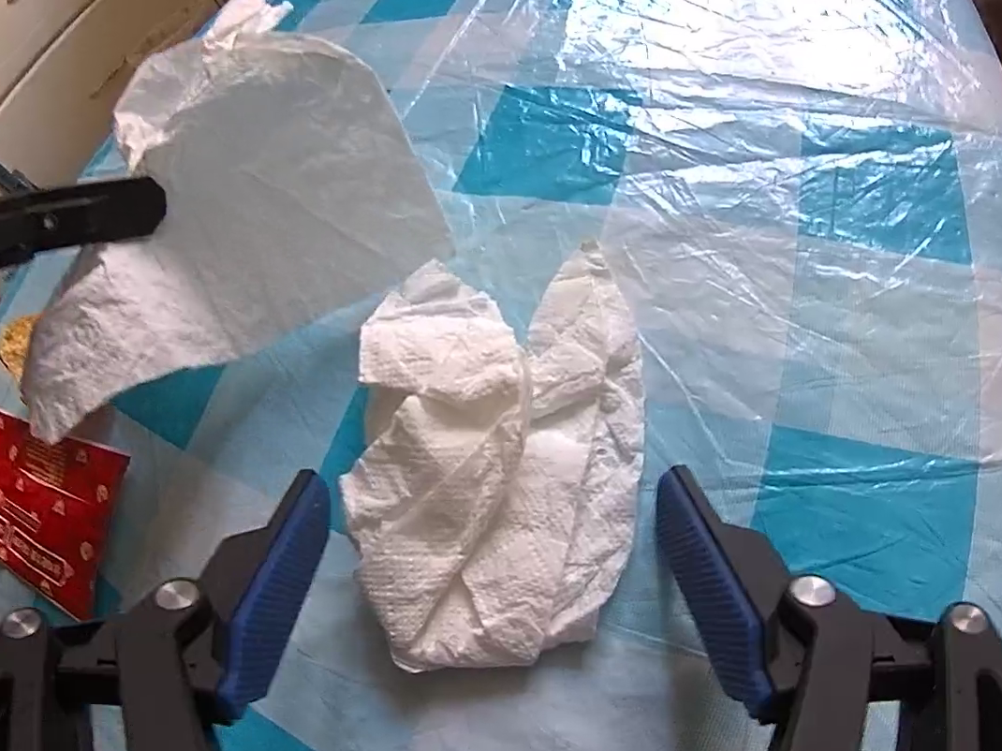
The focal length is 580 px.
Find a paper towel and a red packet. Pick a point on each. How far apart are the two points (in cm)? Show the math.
Paper towel: at (489, 495), depth ~ 11.4 cm
Red packet: at (36, 504), depth ~ 17.3 cm
Gap in the image plane ~ 19.0 cm
Depth gap = 17.3 - 11.4 = 5.9 cm
Distance = sqrt(gap in the image plane**2 + depth gap**2) = sqrt(19.0**2 + 5.9**2) = 19.9 cm
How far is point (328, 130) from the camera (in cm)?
15.3
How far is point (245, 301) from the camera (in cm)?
15.8
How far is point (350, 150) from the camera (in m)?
0.155
